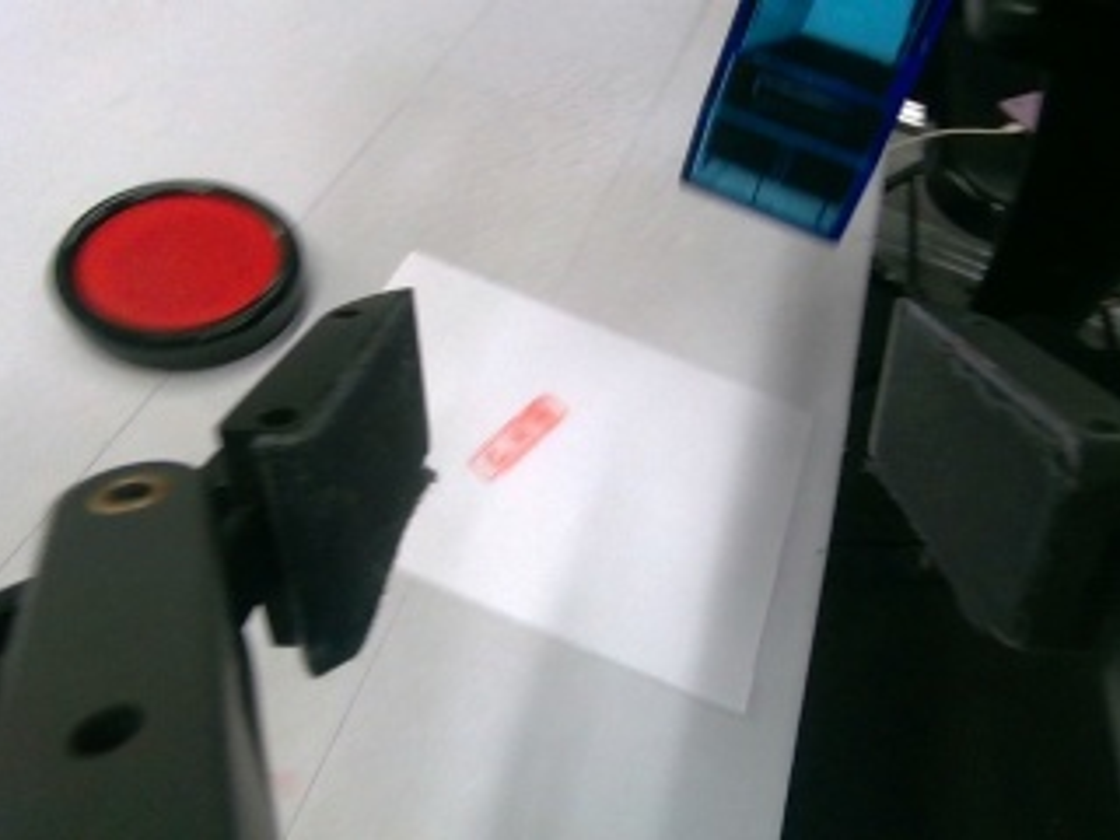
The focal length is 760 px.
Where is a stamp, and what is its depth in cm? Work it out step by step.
Location: (813, 92)
Edges: (717, 60), (891, 125)
Size in pixels = sqrt((891 - 717)**2 + (125 - 60)**2) = 186 px
True size ~ 2.9 cm
Depth = focal length * true size / size in pixels = 760 * 2.9 / 186 = 11.8 cm
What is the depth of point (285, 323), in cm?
23.3
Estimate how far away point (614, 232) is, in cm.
28.6
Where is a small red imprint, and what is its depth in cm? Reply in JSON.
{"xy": [519, 435], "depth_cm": 23.0}
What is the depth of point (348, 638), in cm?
8.9
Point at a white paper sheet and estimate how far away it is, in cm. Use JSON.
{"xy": [631, 502], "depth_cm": 22.5}
